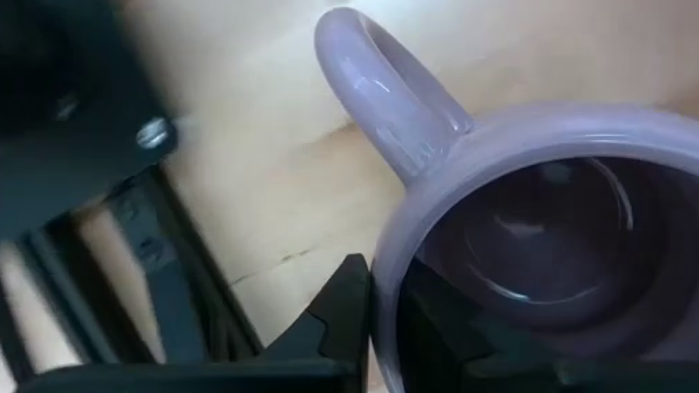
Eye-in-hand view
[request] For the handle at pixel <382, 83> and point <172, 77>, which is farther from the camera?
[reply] point <172, 77>
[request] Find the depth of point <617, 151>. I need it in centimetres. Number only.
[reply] 8.0
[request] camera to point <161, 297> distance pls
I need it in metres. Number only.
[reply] 0.180
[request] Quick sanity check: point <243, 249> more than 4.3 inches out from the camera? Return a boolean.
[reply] true
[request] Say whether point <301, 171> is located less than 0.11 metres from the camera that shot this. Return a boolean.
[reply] false
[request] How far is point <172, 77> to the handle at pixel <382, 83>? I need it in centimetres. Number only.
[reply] 12.8
